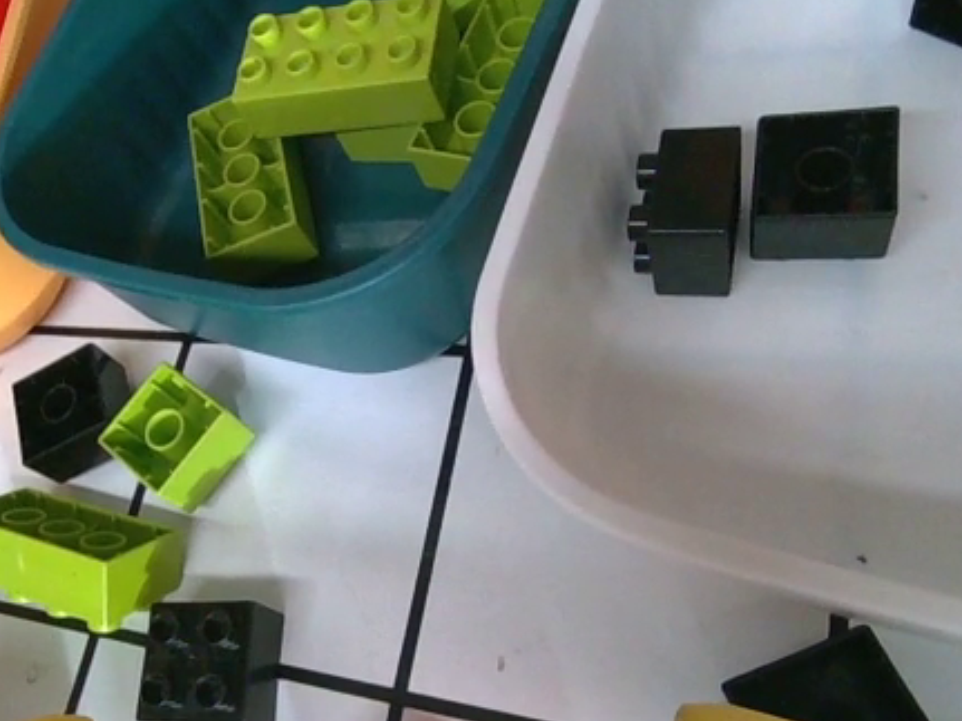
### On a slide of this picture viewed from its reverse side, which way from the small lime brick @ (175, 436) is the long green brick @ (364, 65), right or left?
left

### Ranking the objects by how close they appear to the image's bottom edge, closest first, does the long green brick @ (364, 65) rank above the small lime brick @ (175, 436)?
no

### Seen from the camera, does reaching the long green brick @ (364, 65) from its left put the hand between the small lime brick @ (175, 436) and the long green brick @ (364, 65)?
yes

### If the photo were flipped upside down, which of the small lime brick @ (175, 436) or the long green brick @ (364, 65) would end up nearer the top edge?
the small lime brick

